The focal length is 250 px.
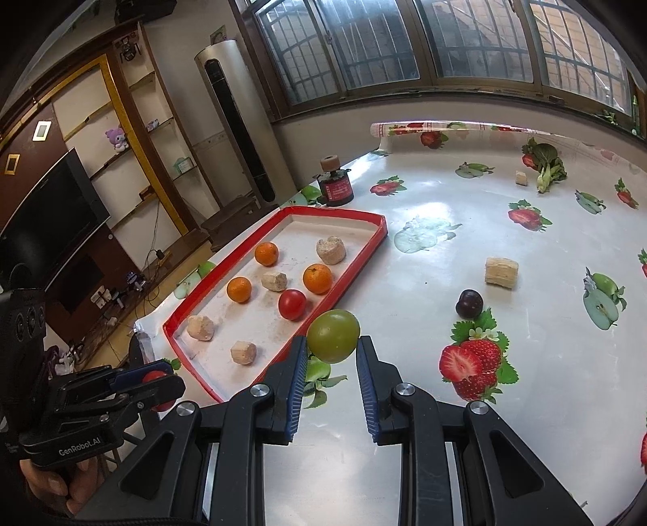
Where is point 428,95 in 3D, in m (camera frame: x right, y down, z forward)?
(0.520, -0.972, 0.983)

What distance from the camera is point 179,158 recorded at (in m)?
1.62

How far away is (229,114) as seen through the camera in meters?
1.47

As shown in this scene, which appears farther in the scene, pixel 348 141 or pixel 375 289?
pixel 348 141

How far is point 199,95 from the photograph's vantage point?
1.49 meters

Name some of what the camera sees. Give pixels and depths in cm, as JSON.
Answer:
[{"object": "dark plum", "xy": [469, 304], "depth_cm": 20.1}, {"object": "small chunk", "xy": [522, 177], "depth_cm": 32.9}, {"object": "tray", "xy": [356, 263], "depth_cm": 27.7}, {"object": "beige chunk", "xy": [502, 272], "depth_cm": 20.9}, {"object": "green round fruit", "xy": [334, 336], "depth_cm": 11.4}]

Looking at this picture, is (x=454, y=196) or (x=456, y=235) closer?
(x=456, y=235)

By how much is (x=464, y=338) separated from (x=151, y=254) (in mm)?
2264

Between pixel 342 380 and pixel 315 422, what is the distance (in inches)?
1.76

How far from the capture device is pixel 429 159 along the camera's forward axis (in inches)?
20.01

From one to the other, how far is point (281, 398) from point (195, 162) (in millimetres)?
2136

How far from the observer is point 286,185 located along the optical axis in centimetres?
202.9

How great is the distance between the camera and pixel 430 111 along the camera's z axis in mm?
1047

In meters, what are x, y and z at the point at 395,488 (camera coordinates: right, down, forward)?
(0.047, 0.152, 0.128)

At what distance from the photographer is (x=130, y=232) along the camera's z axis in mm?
1526

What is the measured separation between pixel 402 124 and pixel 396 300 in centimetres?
46.4

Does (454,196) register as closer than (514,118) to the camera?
Yes

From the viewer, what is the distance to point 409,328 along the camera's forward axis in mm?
227
